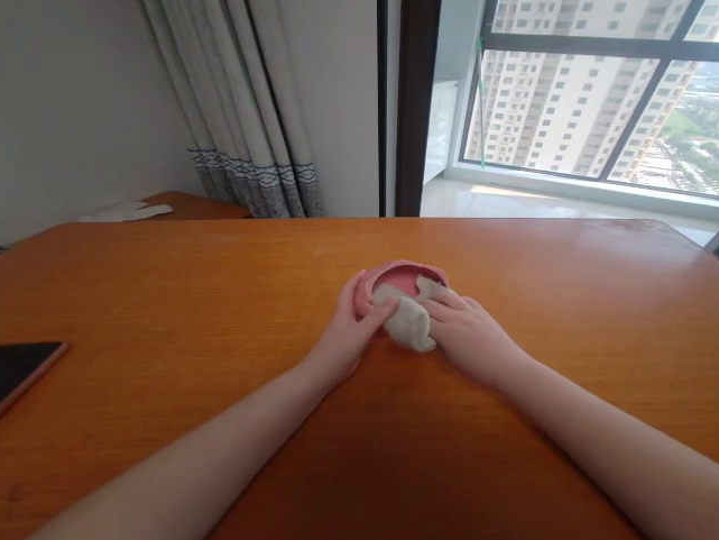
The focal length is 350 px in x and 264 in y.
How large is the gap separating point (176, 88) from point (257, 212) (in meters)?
0.481

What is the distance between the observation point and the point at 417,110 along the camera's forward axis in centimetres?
90.5

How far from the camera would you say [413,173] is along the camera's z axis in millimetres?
1079

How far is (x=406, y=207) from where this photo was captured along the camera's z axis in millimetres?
1176

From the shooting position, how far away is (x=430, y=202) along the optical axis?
2.832m

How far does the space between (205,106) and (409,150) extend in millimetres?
577

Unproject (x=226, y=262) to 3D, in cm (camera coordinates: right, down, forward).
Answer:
(-21.3, -2.1, 61.2)

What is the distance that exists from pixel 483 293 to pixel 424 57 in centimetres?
79.9

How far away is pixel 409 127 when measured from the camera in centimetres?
96.4

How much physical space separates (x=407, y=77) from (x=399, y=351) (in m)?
0.909

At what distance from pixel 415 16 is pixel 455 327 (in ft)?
3.071

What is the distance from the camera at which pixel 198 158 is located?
1.161 m

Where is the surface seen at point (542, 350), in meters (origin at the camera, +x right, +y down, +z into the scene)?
(0.221, 0.128, 0.405)

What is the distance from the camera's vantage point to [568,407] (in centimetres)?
27.1

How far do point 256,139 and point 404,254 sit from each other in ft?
2.006

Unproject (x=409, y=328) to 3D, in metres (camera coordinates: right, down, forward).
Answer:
(0.047, 0.069, 0.323)

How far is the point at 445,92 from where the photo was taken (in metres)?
1.993

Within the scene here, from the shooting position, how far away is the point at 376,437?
1.081 ft
